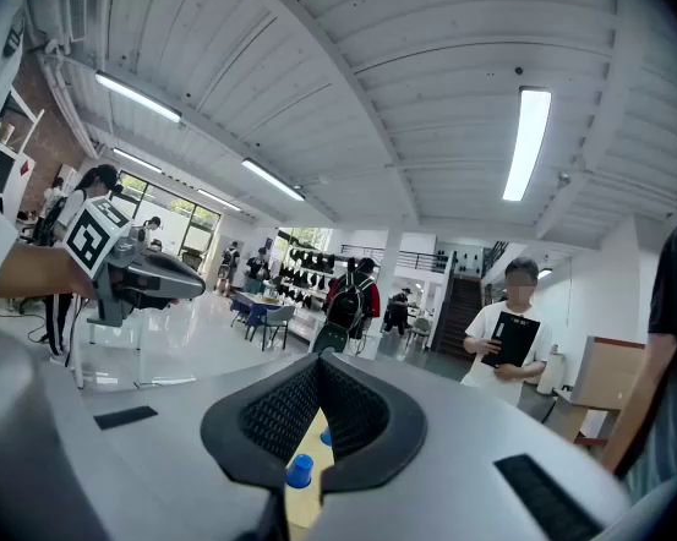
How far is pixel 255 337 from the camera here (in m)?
2.866

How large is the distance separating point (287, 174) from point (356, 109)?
1.870 metres

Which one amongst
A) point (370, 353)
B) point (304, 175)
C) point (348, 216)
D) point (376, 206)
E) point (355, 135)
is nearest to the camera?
point (355, 135)

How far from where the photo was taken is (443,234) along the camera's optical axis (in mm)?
2964

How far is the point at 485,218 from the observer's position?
8.201 feet

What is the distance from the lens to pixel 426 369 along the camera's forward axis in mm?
2763

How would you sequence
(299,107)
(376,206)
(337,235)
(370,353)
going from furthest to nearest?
(337,235), (376,206), (370,353), (299,107)

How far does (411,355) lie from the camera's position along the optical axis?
3320 millimetres

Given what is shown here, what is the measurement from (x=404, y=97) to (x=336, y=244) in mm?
3538

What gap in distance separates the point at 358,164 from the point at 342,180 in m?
0.489

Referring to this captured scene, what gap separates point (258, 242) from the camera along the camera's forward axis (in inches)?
184.80

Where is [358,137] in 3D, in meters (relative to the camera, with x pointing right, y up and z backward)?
(0.235, 1.456, -1.765)

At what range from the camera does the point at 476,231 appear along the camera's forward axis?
2.611 meters

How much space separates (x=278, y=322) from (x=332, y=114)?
281.0cm

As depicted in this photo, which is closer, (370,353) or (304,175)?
(370,353)

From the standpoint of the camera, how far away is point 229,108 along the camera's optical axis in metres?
1.493

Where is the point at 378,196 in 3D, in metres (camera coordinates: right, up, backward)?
(0.671, 1.204, -2.876)

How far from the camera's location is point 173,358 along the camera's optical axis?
1474 millimetres

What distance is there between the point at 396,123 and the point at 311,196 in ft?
7.271

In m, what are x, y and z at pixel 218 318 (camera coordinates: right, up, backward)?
(-2.248, -0.939, -3.061)

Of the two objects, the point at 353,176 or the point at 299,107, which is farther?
the point at 353,176

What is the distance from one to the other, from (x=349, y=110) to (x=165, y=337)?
334.4 cm
